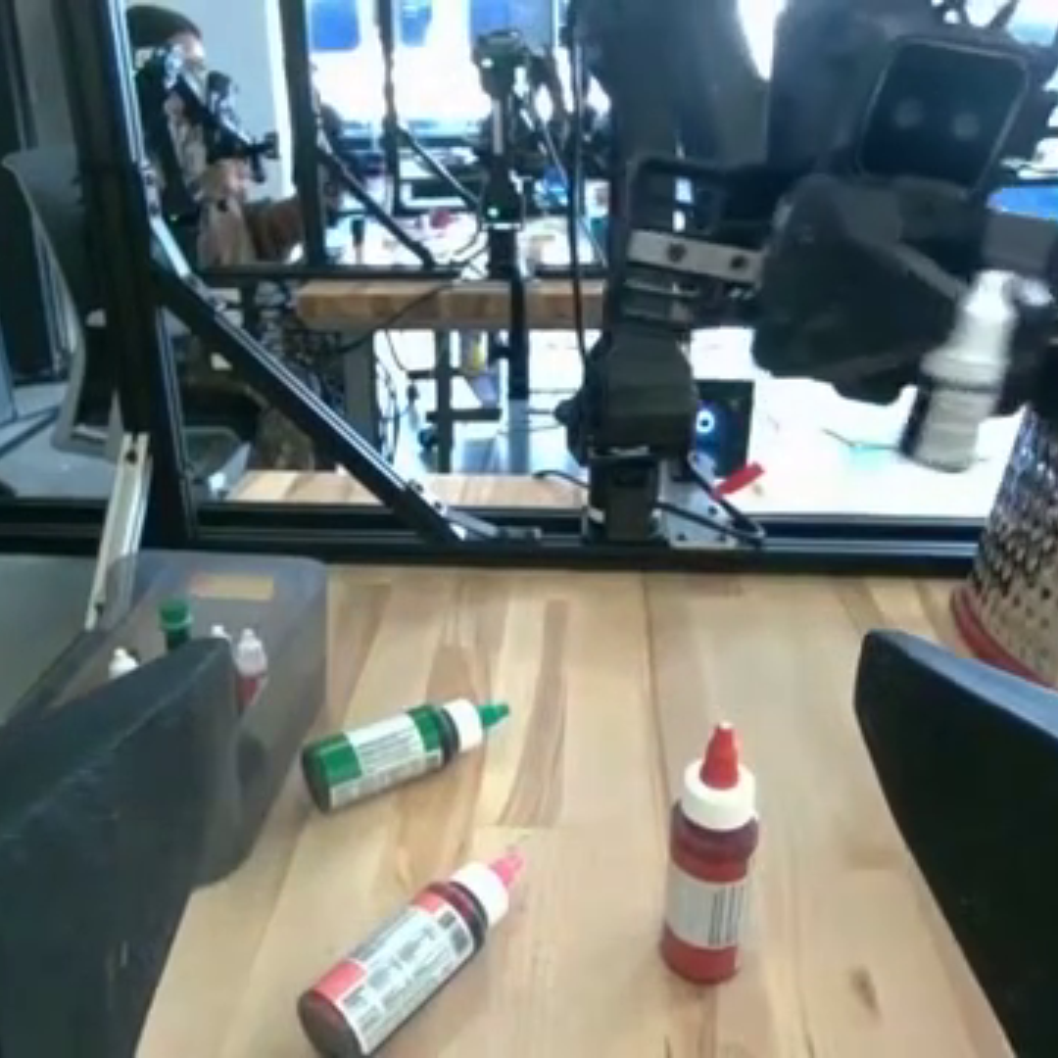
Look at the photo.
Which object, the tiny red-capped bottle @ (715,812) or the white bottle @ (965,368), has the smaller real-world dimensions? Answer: the white bottle
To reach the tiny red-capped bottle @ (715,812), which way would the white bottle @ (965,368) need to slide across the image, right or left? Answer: left
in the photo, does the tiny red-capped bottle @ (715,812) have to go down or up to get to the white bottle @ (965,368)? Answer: up
